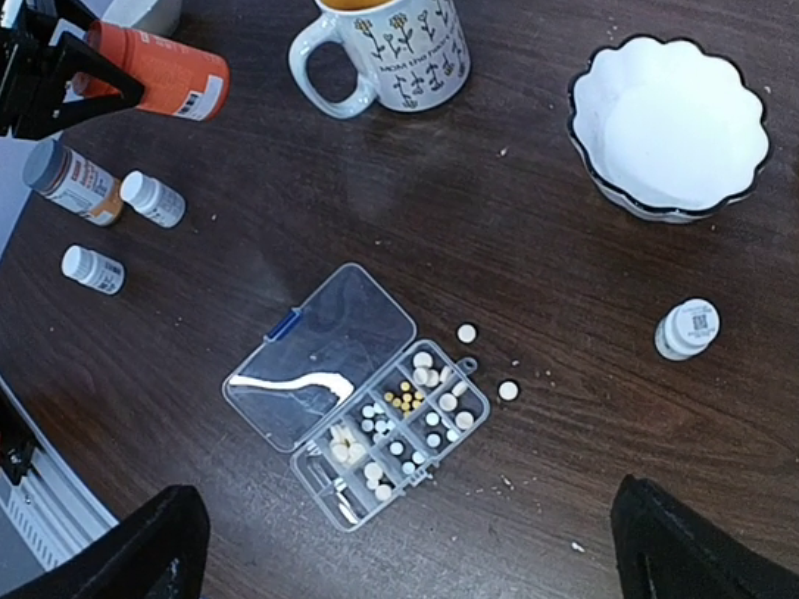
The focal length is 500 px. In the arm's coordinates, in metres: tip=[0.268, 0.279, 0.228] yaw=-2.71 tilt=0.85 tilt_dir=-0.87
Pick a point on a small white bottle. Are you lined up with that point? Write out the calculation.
Small white bottle: at (144, 193)
Where the gripper would land if lowered vertically: (512, 469)
Offset right in the image: about -0.280 m
Offset up in the image: about 0.214 m
Image right, in the arm's axes = (cos(yaw), sin(yaw)) = (cos(-2.71), sin(-2.71)) = (-0.908, -0.418)
Image up, in the arm's axes = (-sin(yaw), cos(yaw)) = (0.418, -0.908)
Move = offset right * image right + offset up * image up = -0.280 * (-0.908, -0.418) + 0.214 * (0.418, -0.908) = (0.344, -0.077) m
Goal = tip + move = (0.268, 0.279) + (0.344, -0.077) = (0.612, 0.202) m
Length of the move = sqrt(0.344^2 + (-0.077)^2) = 0.353 m
Lined up (within 0.02 m)? 0.353 >= 0.02, so no
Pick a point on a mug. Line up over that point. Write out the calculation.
Mug: at (421, 61)
Where the gripper would land if lowered vertically: (512, 469)
Offset right in the image: about -0.030 m
Offset up in the image: about 0.264 m
Image right, in the arm's axes = (cos(yaw), sin(yaw)) = (cos(-2.71), sin(-2.71)) = (-0.908, -0.418)
Image up, in the arm's axes = (-sin(yaw), cos(yaw)) = (0.418, -0.908)
Move = offset right * image right + offset up * image up = -0.030 * (-0.908, -0.418) + 0.264 * (0.418, -0.908) = (0.138, -0.227) m
Goal = tip + move = (0.268, 0.279) + (0.138, -0.227) = (0.406, 0.052) m
Length of the move = sqrt(0.138^2 + (-0.227)^2) = 0.266 m
Lined up before moving (within 0.02 m)? 0.266 >= 0.02, so no
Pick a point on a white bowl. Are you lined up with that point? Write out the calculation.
White bowl: at (667, 122)
Where the gripper would land if lowered vertically: (512, 469)
Offset right in the image: about 0.134 m
Offset up in the image: about 0.217 m
Image right, in the arm's axes = (cos(yaw), sin(yaw)) = (cos(-2.71), sin(-2.71)) = (-0.908, -0.418)
Image up, in the arm's axes = (-sin(yaw), cos(yaw)) = (0.418, -0.908)
Move = offset right * image right + offset up * image up = 0.134 * (-0.908, -0.418) + 0.217 * (0.418, -0.908) = (-0.031, -0.253) m
Goal = tip + move = (0.268, 0.279) + (-0.031, -0.253) = (0.237, 0.026) m
Length of the move = sqrt((-0.031)^2 + (-0.253)^2) = 0.255 m
Lined up (within 0.02 m)? 0.255 >= 0.02, so no
